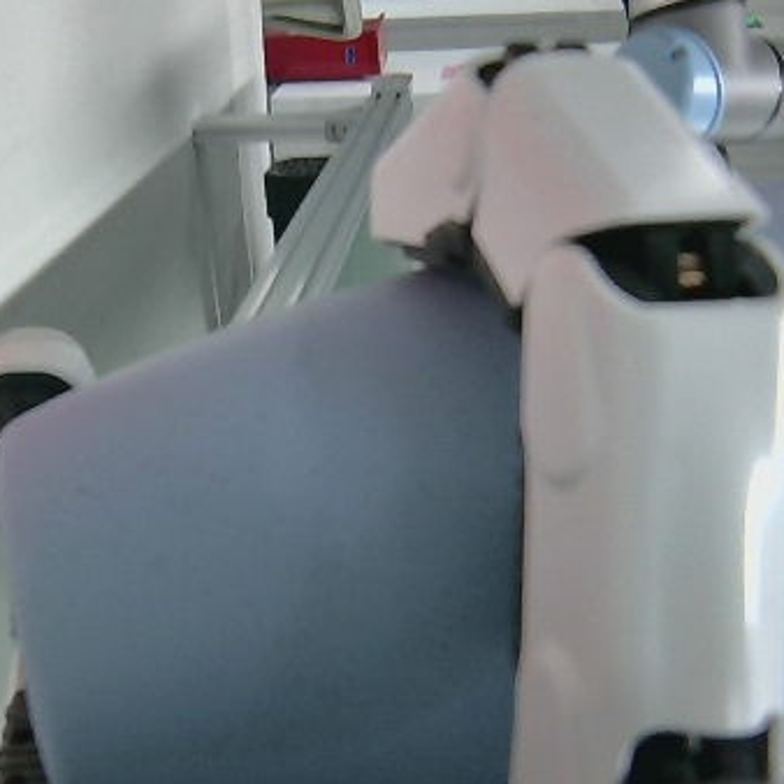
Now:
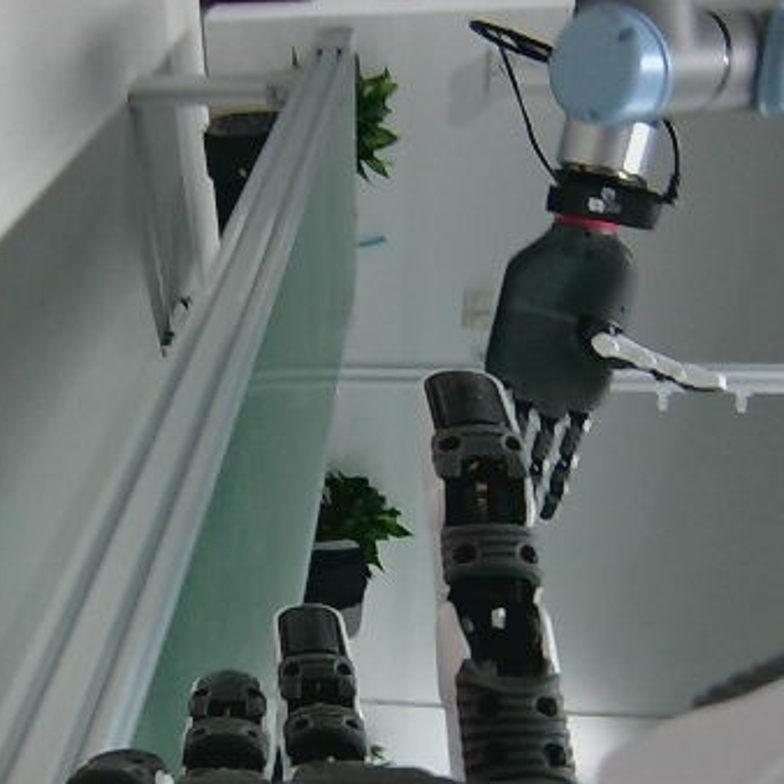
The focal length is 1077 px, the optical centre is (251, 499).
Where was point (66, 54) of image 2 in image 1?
[134, 82]
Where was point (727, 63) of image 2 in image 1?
[781, 90]
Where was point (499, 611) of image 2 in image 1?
moved
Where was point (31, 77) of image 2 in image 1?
[100, 98]
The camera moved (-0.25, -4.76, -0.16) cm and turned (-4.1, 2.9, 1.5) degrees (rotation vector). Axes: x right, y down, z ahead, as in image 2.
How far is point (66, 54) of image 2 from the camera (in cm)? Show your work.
In image 1: (134, 82)
Lens distortion: small
With the camera's turn undone = (134, 82) rotated by (4.1, -2.9, -1.5) degrees = (62, -9)
Parallax in y = -9 − 54 = -63 px
Pixels from centre = -9 − 499 = -508 px
Depth = (focal length × move down − pixels from centre × move ahead) ÷ parallax = (1077 × (-4.76) − (-508) × (-0.16)) ÷ (-63) = (-5126.52 − 81.28) ÷ (-63) = -5207.8 ÷ (-63) = 82.7 cm
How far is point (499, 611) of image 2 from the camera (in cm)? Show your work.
In image 1: it moved, so can't triangulate
Estimated depth ≈ 18.0 cm
